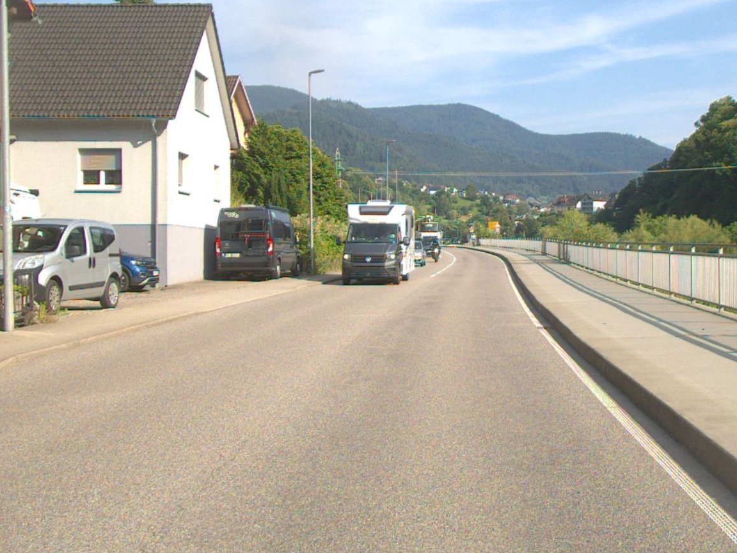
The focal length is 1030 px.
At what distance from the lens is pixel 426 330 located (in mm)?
18053

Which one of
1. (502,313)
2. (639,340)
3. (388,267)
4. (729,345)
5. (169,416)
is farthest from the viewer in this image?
(388,267)

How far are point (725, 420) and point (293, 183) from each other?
200 feet

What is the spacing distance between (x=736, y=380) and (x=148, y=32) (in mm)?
29602

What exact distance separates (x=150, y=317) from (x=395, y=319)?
15.0 feet

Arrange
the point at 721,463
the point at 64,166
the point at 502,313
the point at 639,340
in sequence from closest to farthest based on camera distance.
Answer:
the point at 721,463 → the point at 639,340 → the point at 502,313 → the point at 64,166

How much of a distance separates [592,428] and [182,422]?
137 inches

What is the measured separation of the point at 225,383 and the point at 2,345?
15.1ft

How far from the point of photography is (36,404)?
10.1 meters

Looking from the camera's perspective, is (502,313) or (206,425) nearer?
(206,425)

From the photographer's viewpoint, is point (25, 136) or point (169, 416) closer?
point (169, 416)

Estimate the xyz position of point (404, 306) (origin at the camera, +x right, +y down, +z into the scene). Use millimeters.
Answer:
(844, 678, 24126)

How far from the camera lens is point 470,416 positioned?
9.20m

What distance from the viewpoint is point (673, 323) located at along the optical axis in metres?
16.3

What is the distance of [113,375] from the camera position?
12198mm

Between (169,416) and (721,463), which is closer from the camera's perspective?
(721,463)

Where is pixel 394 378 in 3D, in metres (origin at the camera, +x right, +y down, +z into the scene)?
(0.30, 1.11, 11.86)

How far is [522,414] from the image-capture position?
364 inches

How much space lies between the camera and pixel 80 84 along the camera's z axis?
3355cm

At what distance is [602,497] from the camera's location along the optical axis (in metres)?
6.35

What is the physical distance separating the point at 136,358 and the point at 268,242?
2284 cm

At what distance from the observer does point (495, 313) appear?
73.2ft

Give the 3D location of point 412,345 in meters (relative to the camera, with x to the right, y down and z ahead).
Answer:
(0.67, 0.98, 15.47)
